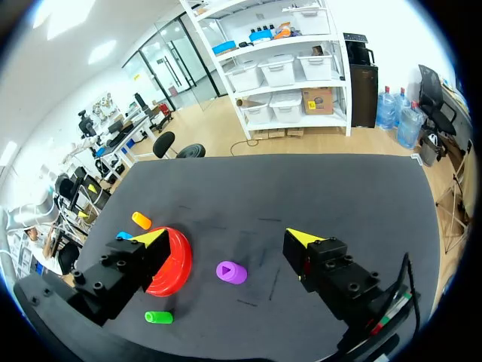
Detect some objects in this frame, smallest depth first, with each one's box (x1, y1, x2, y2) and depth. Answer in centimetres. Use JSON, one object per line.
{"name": "purple cylinder", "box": [216, 261, 248, 284], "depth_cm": 20.3}
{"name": "red plate", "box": [147, 227, 192, 296], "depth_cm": 25.8}
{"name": "orange cylinder", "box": [132, 212, 151, 230], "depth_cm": 37.1}
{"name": "white storage bin", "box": [297, 54, 333, 81], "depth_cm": 89.9}
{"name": "white storage bin", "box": [258, 54, 295, 87], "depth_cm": 101.4}
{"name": "white storage bin", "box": [226, 60, 263, 91], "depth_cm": 118.4}
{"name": "cardboard box", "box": [302, 87, 334, 115], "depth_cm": 121.6}
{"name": "white storage bin", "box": [270, 90, 302, 123], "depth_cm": 126.3}
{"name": "black office chair", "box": [153, 131, 206, 158], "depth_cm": 129.8}
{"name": "white storage bin", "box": [241, 93, 274, 124], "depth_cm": 147.0}
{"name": "cardboard box", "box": [287, 127, 304, 137], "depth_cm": 148.2}
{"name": "cardboard box", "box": [268, 128, 285, 138], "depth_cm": 156.5}
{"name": "cardboard box", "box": [252, 130, 269, 140], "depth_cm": 168.7}

